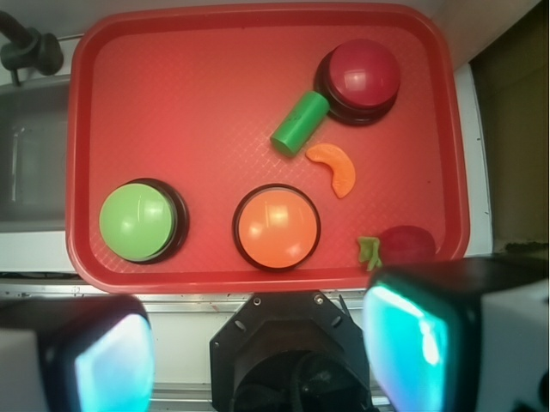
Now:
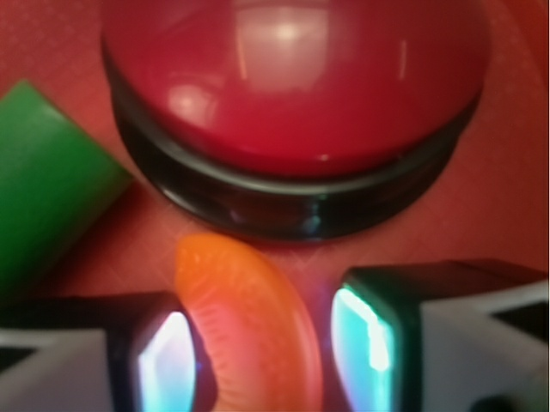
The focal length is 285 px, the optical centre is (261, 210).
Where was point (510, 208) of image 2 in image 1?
[414, 115]
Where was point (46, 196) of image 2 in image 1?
[320, 114]
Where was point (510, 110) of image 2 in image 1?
[417, 88]
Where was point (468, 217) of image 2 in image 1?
[401, 118]
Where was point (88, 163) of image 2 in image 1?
[326, 108]
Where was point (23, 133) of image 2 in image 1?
[318, 103]
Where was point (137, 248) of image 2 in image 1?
[325, 128]
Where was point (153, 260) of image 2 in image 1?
[329, 130]
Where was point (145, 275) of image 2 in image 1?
[328, 134]
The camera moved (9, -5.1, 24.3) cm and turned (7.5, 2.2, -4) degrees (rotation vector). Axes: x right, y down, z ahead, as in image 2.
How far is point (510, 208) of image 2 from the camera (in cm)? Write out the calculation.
Same point in image 1: (414, 115)
Lens distortion: too large to triangulate
Depth ≈ 7.5 cm
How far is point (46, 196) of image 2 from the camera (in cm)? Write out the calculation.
Same point in image 1: (320, 114)
Lens distortion: too large to triangulate
Depth ≈ 4.7 cm
